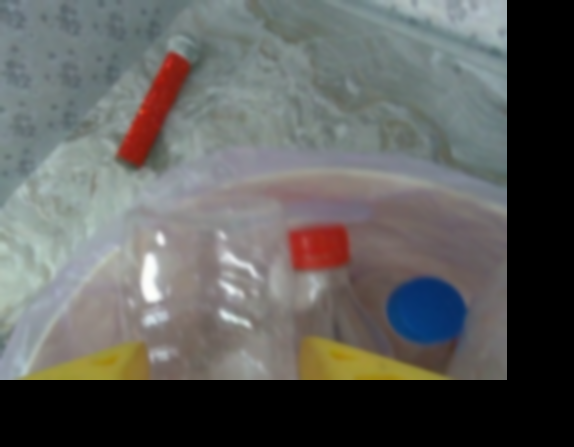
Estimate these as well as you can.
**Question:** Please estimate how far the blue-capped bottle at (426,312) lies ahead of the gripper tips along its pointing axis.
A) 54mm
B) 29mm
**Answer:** A

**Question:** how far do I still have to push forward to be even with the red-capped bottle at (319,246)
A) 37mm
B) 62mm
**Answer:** B

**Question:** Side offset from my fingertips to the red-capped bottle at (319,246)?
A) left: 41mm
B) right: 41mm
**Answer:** B

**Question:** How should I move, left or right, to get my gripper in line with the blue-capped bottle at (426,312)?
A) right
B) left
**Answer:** A

